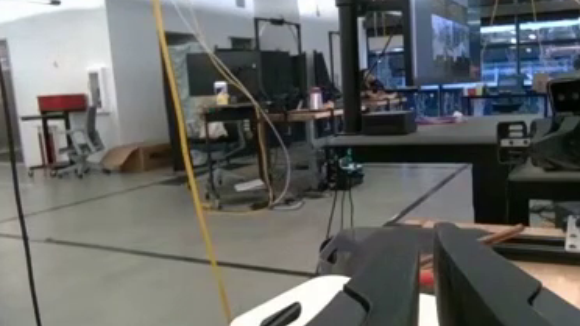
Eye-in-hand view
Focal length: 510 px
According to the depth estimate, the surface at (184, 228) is 4.16 m from the camera.
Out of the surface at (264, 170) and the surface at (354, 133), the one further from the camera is the surface at (264, 170).
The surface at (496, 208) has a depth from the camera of 1.06 m.
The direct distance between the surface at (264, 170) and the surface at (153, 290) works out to 2.12 m.
